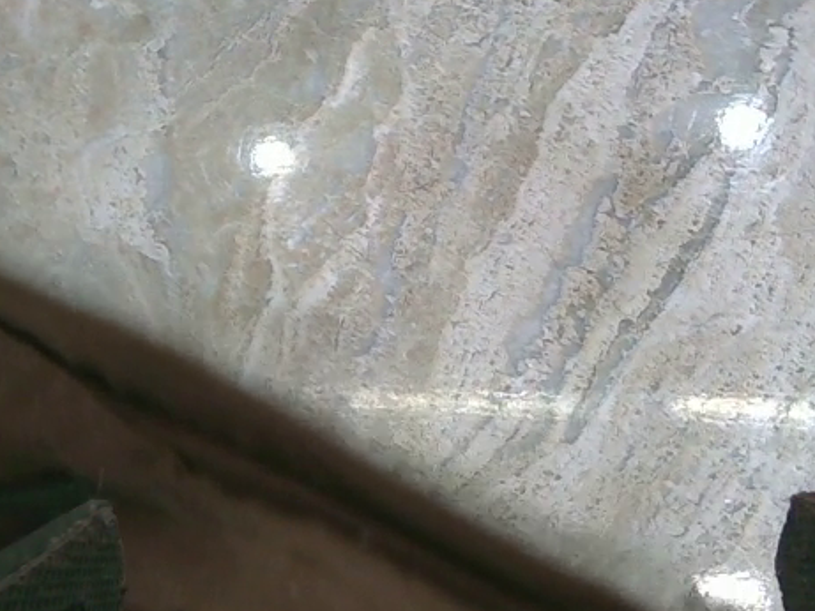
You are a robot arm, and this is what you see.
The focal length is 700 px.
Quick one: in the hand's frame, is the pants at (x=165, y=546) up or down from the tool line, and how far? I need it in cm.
down: 12.0

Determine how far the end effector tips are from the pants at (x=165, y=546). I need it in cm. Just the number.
19.1

